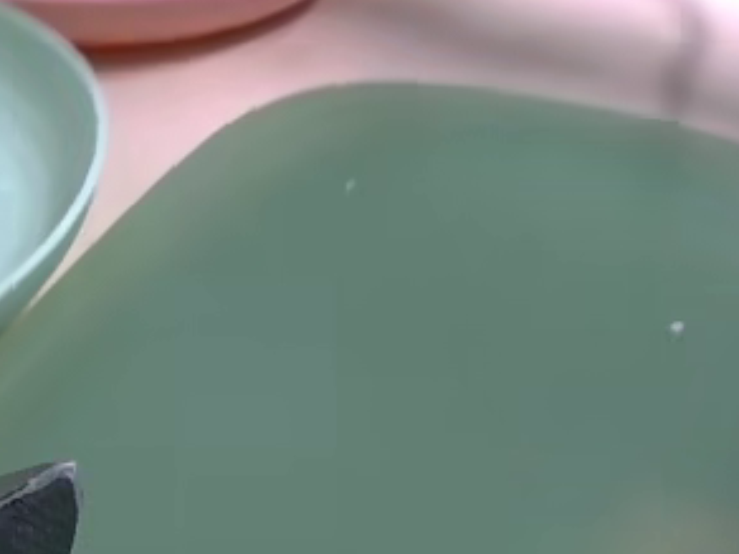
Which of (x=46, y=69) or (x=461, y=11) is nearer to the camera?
(x=46, y=69)

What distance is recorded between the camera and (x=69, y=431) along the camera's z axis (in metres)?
0.199

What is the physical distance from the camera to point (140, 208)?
0.260m

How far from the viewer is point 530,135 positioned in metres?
0.298

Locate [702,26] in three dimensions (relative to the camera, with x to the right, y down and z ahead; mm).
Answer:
(114, -85, 360)

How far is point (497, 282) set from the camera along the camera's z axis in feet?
0.794

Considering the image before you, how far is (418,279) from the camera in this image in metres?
0.241

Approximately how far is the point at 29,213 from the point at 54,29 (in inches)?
3.54

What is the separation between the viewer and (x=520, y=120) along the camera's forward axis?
304mm

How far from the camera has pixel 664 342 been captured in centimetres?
22.7

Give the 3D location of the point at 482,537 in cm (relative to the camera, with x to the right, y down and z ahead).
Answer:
(2.1, 4.8, 18.1)

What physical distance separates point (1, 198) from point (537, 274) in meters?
0.137

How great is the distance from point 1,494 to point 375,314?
15.1 cm

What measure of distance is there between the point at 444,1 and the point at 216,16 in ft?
0.273

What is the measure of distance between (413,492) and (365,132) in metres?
0.134

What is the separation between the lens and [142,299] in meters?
0.232

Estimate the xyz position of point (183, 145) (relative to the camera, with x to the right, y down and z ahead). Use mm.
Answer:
(-53, -36, 287)

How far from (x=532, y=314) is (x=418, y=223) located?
43mm

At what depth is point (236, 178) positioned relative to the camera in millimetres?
272
